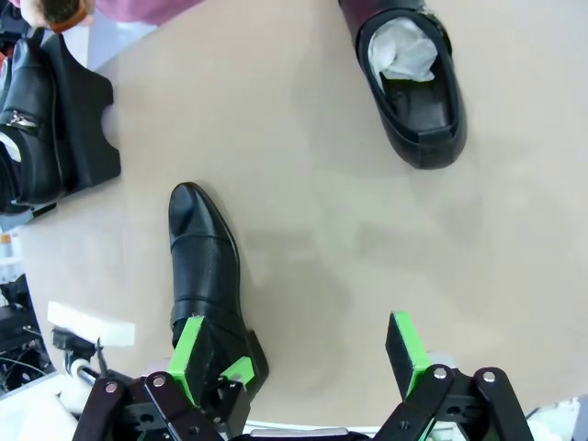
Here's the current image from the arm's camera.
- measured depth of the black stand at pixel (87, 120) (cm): 40.1
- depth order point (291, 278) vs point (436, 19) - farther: point (291, 278)
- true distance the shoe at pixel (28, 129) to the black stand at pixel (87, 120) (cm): 9.4
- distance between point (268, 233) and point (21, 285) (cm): 290.7
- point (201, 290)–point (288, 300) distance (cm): 10.2
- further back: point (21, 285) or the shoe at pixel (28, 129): point (21, 285)
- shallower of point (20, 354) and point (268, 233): point (268, 233)
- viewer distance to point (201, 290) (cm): 34.0
